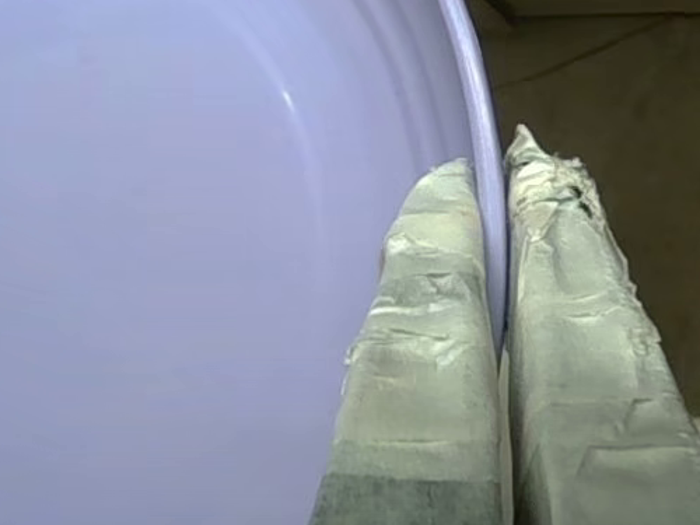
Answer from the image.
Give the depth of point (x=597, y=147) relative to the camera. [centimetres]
79.4 cm

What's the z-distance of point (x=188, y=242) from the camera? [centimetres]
17.0 cm

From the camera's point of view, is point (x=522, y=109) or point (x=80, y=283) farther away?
point (x=522, y=109)

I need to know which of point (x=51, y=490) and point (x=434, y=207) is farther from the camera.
point (x=51, y=490)

